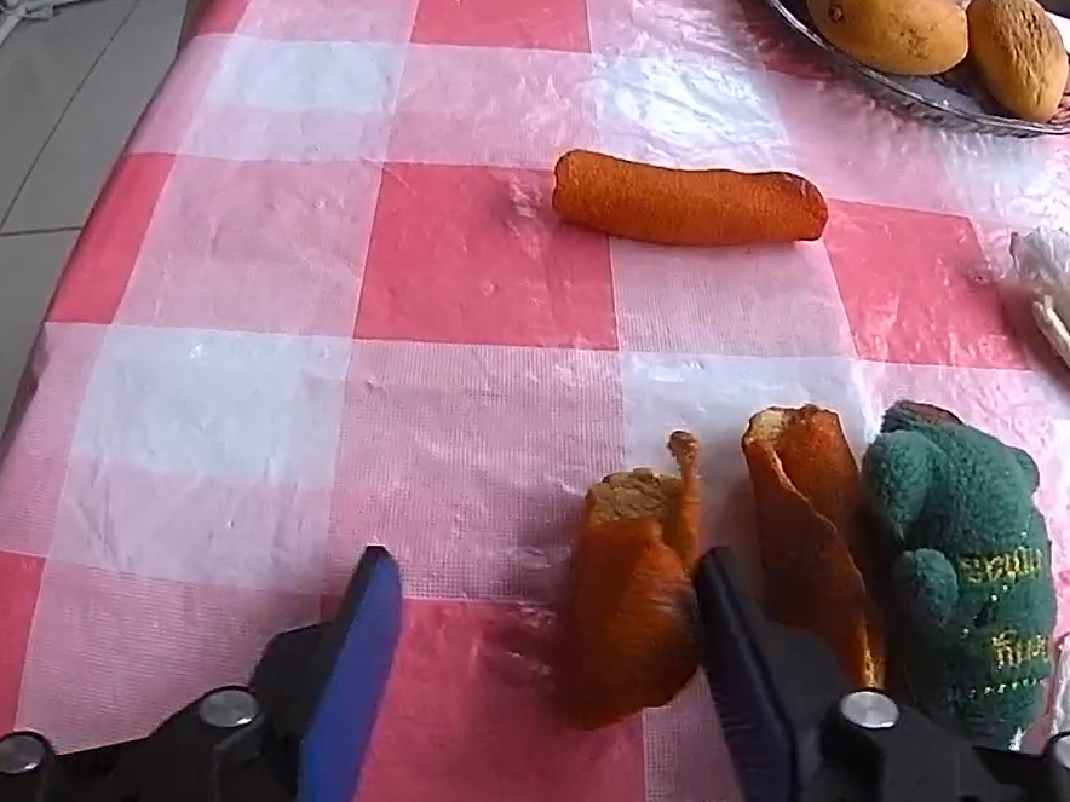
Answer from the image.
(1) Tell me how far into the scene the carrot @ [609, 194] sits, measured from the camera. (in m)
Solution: 0.165 m or so.
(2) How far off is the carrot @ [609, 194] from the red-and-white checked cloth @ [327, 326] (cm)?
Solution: ~6.9 cm
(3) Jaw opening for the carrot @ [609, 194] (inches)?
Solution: I'd estimate 0.7 in.
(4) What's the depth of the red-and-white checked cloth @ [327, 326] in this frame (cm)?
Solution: Its depth is about 15.3 cm.
